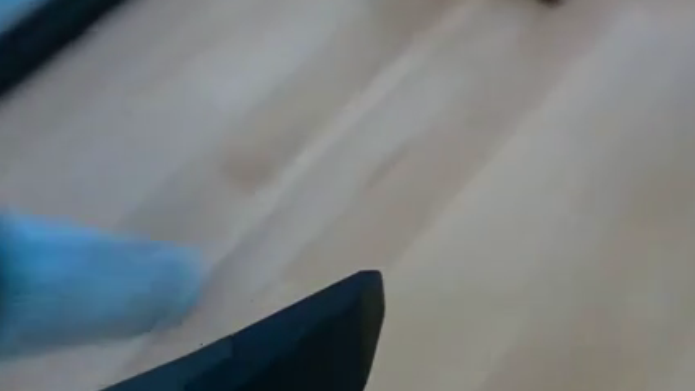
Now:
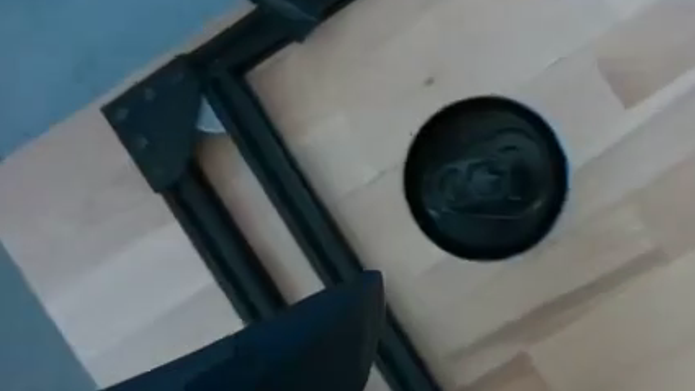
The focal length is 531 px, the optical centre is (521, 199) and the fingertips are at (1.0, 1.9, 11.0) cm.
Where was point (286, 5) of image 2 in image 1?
out of view
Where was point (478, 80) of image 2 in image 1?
[92, 206]
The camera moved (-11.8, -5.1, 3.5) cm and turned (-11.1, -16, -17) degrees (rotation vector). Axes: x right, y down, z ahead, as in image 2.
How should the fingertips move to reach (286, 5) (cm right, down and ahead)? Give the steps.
In image 1: out of view, so can't triangulate
Estimated depth ≈ 29.5 cm
Right of the camera ≈ -13.2 cm
Down from the camera ≈ -10.9 cm
From the fingertips = (right, down, depth) − fingertips = (-13.2, -10.9, 29.5) − (1.0, 1.9, 11.0) = (-14.2, -12.8, 18.5) cm
If I closed now, would that point be between the fingertips? no
